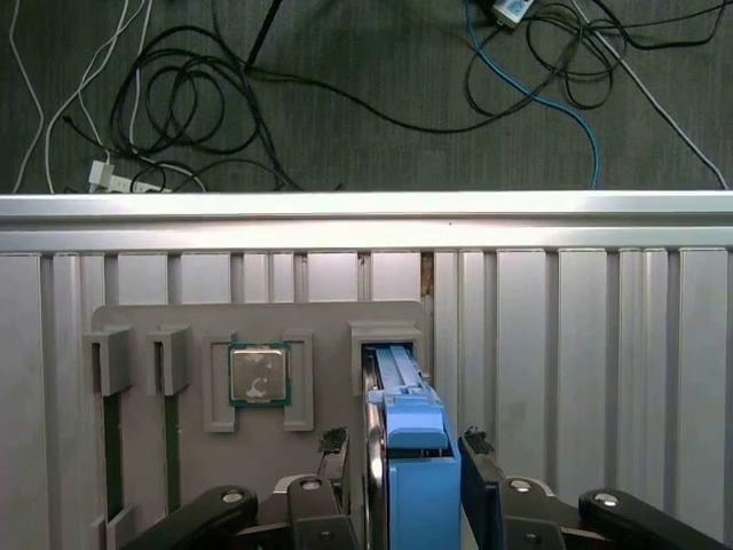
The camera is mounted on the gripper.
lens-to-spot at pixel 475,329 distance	288 mm
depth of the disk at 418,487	128 mm
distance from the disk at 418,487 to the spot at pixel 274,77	1135 mm
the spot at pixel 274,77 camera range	1092 mm
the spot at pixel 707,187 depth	1130 mm
